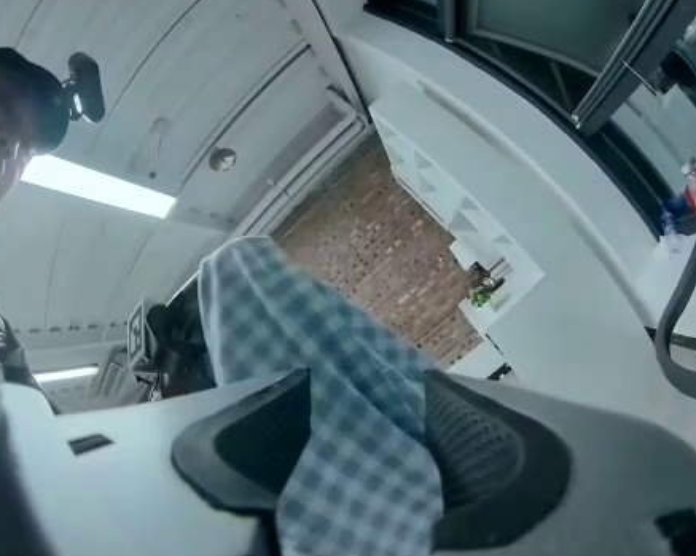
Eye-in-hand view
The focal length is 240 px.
Q: Along the viewing direction, how far away is the spot at pixel (367, 80)? Tell me briefly.
A: 5.0 ft or so.
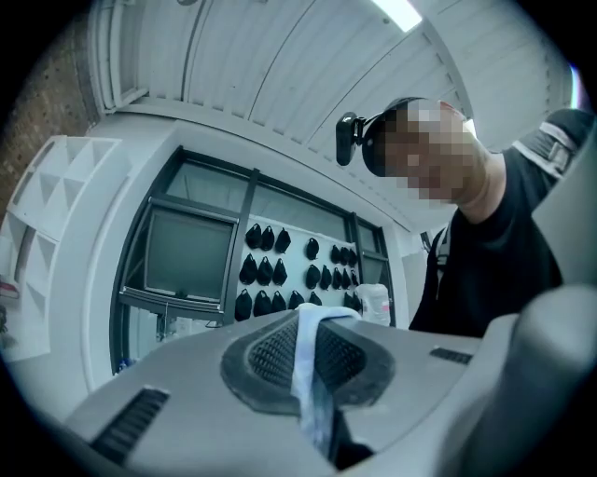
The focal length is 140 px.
Q: Along the viewing direction, how far away is the spot at pixel (187, 188)? Tell me briefly.
A: 4.0 ft or so.
